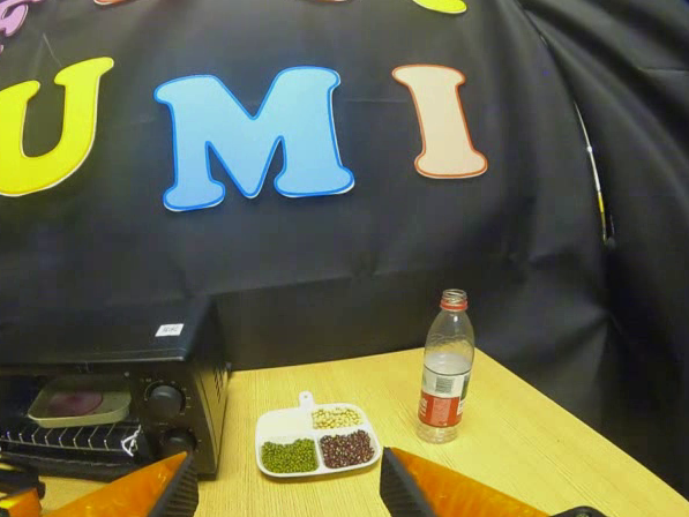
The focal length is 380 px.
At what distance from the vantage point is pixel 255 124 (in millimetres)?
613

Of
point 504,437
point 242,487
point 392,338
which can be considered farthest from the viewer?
point 392,338

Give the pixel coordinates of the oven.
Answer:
(95,402)

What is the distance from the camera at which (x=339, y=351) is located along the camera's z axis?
68.7 cm

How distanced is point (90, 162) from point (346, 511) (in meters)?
0.736

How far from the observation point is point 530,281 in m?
0.767

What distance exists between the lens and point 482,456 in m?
0.382

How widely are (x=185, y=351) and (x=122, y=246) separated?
0.366 meters

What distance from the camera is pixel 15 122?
0.488 meters

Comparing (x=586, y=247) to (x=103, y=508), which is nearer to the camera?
(x=103, y=508)

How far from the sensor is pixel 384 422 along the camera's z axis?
0.474m

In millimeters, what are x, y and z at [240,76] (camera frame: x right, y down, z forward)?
(-177, -401, 611)

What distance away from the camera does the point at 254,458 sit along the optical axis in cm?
38.9

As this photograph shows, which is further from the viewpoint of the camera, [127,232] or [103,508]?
[127,232]

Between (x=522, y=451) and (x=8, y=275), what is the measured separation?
0.953 metres

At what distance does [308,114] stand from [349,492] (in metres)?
0.668

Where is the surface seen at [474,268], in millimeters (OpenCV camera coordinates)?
(273, 16, 741)

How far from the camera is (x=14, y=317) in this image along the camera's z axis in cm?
52.4
